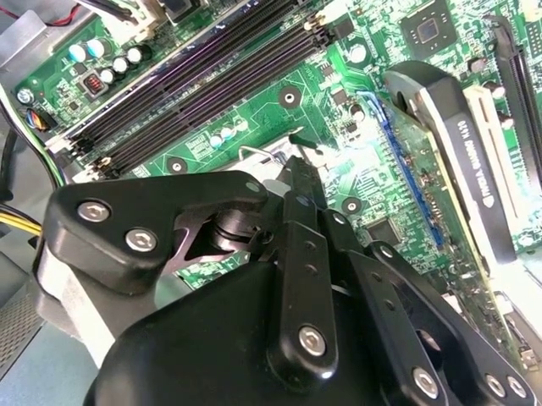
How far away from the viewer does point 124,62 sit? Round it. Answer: 16 cm.
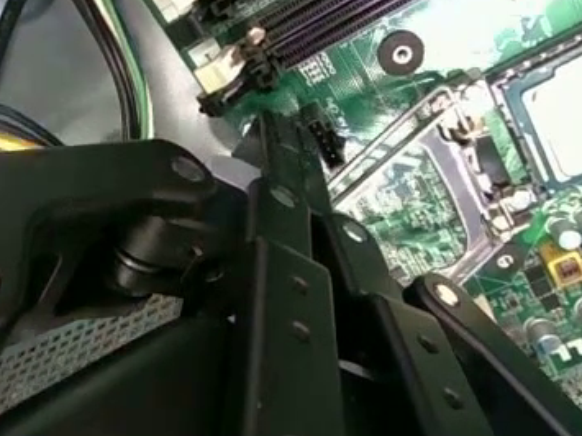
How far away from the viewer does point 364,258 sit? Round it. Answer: 12 cm.
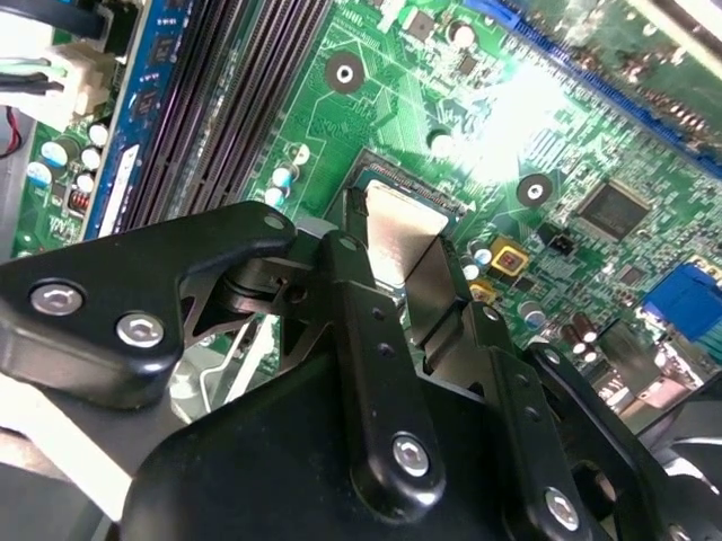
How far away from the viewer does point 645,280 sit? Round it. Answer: 17 cm.
